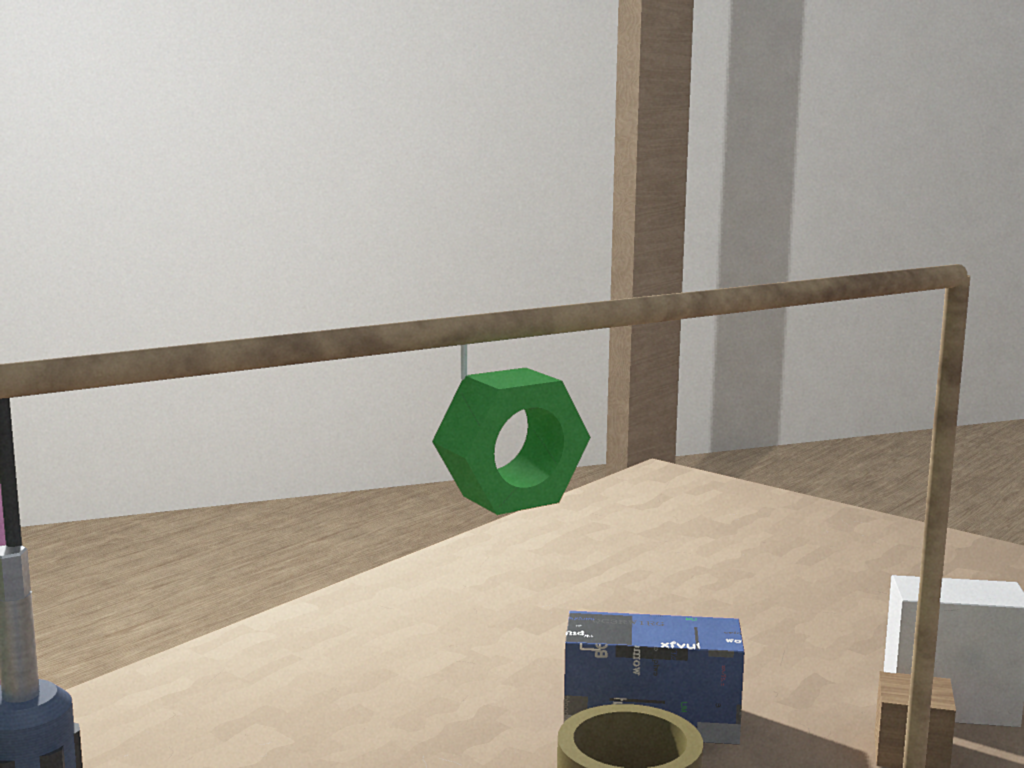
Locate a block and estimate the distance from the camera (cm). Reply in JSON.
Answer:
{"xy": [896, 721], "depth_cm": 93.5}

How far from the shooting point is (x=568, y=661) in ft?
3.183

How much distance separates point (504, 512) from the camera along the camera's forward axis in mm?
327

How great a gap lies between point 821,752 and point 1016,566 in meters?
0.462

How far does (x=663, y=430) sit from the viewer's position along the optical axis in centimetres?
309.7

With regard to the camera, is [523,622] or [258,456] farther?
[258,456]

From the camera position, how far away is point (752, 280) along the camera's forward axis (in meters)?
3.788

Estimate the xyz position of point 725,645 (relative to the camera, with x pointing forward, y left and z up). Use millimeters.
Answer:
(965, -156, -191)

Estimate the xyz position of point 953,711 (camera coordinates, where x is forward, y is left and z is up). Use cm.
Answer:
(92.3, -30.8, -22.9)

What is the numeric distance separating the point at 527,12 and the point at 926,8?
122.7cm

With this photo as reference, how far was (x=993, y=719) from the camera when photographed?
100.3 centimetres

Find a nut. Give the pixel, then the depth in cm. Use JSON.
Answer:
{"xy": [539, 452], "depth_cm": 34.0}

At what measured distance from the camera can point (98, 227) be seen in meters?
3.119

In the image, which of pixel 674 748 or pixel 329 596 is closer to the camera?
pixel 674 748

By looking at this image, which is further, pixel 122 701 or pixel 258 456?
pixel 258 456

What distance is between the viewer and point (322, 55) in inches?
126.49

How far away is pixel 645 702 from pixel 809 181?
3019 mm

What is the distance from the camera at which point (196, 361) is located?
291mm

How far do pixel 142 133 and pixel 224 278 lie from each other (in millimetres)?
394
